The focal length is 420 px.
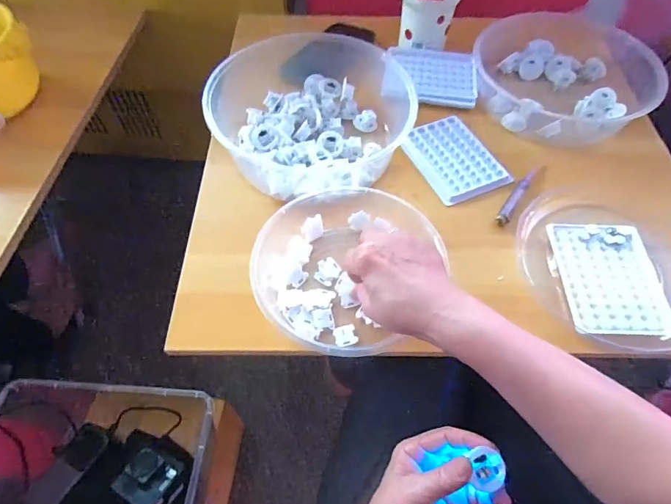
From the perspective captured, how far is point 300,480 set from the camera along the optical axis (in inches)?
33.11

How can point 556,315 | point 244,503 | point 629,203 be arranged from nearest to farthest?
point 556,315
point 629,203
point 244,503

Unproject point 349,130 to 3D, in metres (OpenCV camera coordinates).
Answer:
(0.019, -0.161, 0.572)

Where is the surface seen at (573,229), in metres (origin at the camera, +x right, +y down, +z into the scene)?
(0.262, -0.022, 0.465)

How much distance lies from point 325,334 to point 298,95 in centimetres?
33.6

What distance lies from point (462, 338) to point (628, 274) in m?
0.252

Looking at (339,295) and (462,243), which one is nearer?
(339,295)

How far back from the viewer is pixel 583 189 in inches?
20.32

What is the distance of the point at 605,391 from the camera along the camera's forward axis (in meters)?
0.291

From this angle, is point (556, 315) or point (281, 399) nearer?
point (556, 315)

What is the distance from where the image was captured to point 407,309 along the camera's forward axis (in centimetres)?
32.7

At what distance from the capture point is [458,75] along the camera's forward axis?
0.610m

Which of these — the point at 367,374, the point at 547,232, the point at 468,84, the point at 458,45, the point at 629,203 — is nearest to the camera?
the point at 547,232

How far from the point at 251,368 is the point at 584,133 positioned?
29.04 inches

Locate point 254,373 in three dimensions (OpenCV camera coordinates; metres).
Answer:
(-0.176, 0.268, 0.903)

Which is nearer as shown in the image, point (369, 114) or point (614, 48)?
point (369, 114)

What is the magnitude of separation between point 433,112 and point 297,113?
200 mm

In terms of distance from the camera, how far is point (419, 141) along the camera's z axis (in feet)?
1.817

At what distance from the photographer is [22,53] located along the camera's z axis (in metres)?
0.620

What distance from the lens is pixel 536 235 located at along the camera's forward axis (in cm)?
47.0

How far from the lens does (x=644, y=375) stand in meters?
0.898

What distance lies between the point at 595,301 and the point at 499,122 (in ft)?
0.912

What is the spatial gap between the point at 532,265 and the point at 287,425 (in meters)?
0.634
